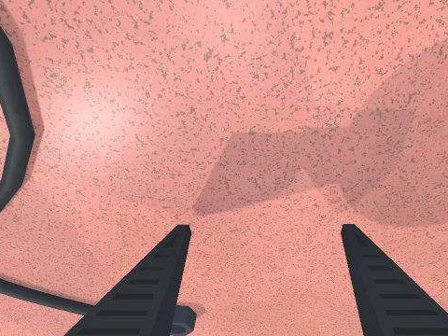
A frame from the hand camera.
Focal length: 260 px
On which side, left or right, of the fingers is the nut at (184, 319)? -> Left
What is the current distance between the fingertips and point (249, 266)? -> 4.1 centimeters
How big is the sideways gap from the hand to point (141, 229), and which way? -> 5.8 centimeters left
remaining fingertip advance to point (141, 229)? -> 0.7 centimeters
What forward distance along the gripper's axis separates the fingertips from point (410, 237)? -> 0.7 centimeters
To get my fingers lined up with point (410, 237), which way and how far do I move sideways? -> 7.0 centimeters right
